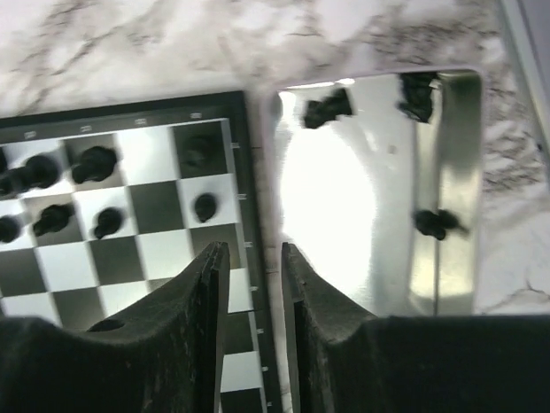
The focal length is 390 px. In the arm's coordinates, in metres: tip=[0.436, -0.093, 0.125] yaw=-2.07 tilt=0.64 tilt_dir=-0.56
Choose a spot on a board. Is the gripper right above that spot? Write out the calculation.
Board: at (60, 276)
Where the gripper would land: (253, 198)
Gap right in the image ≈ -0.124 m
Gap up in the image ≈ -0.048 m
Image right, in the arm's axes = (cos(yaw), sin(yaw)) = (cos(-2.07), sin(-2.07)) = (-0.479, -0.878)
Image up, in the arm's axes = (-sin(yaw), cos(yaw)) = (0.878, -0.479)
Move = gap right · image right + gap up · image up = -0.124 · (-0.479, -0.878) + (-0.048) · (0.878, -0.479) = (0.017, 0.132) m
Goal = tip + move = (0.436, -0.093) + (0.017, 0.132) = (0.453, 0.039) m
Length of the move = √(0.017² + 0.132²) = 0.133 m
Lined up (within 0.02 m)? 0.133 ≥ 0.02, so no
